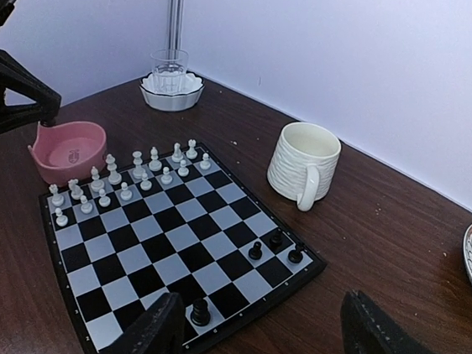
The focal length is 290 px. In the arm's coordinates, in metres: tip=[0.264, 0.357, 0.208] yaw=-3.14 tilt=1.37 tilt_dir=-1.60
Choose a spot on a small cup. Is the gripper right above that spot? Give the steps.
Small cup: at (294, 158)
Spot straight below the gripper: below the picture
Gap right in the picture ≈ 0.061 m
Gap up in the picture ≈ 0.267 m
Picture right, in the arm's axes = (cos(yaw), sin(yaw)) = (cos(-3.14), sin(-3.14)) = (-1.000, -0.002)
Picture up, in the arm's axes = (-sin(yaw), cos(yaw)) = (0.002, -1.000)
Move = gap right × picture right + gap up × picture up = 0.061 × (-1.000, -0.002) + 0.267 × (0.002, -1.000) = (-0.060, -0.267) m
Goal = tip + move = (0.264, 0.357) + (-0.060, -0.267) = (0.204, 0.090) m
Length of the move = √((-0.060)² + (-0.267)²) = 0.274 m
Lined up (within 0.02 m)? 0.274 ≥ 0.02, so no
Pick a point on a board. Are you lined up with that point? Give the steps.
Board: at (184, 234)
Spot straight below the gripper: below the picture
Gap right in the picture ≈ -0.069 m
Gap up in the picture ≈ 0.165 m
Picture right, in the arm's axes = (cos(yaw), sin(yaw)) = (cos(-3.14), sin(-3.14)) = (-1.000, -0.002)
Picture up, in the arm's axes = (-sin(yaw), cos(yaw)) = (0.002, -1.000)
Move = gap right × picture right + gap up × picture up = -0.069 × (-1.000, -0.002) + 0.165 × (0.002, -1.000) = (0.069, -0.165) m
Goal = tip + move = (0.264, 0.357) + (0.069, -0.165) = (0.333, 0.192) m
Length of the move = √(0.069² + (-0.165)²) = 0.179 m
Lined up (within 0.02 m)? 0.179 ≥ 0.02, so no
